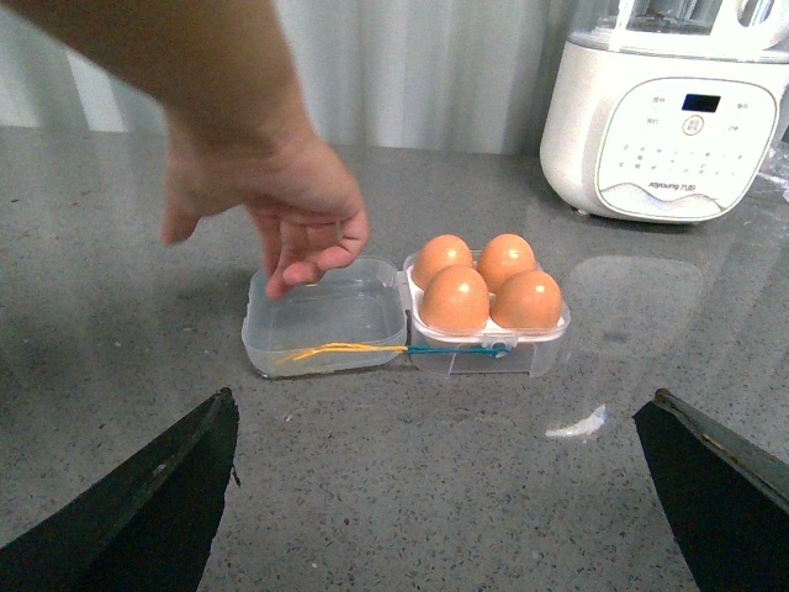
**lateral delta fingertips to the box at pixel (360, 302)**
Left: 0.034 meters

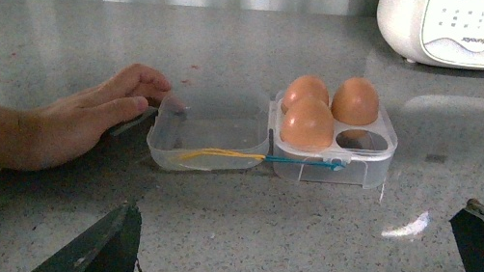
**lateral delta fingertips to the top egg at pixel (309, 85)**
Right: 0.032 meters

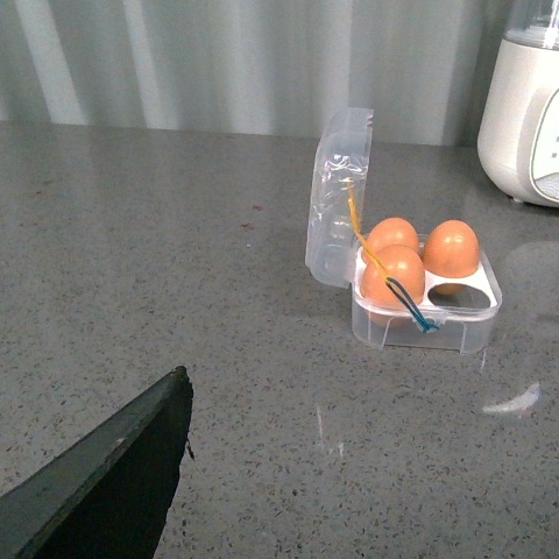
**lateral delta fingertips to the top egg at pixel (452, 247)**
Right: 0.072 meters

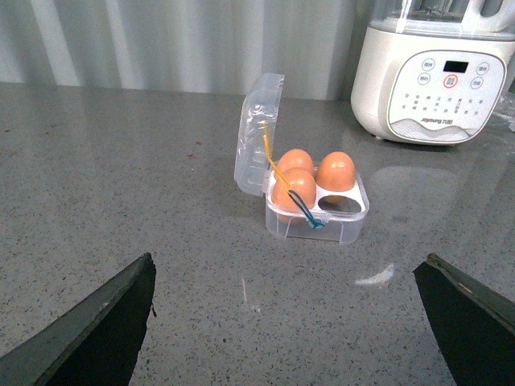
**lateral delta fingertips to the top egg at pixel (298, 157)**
Right: 0.035 meters

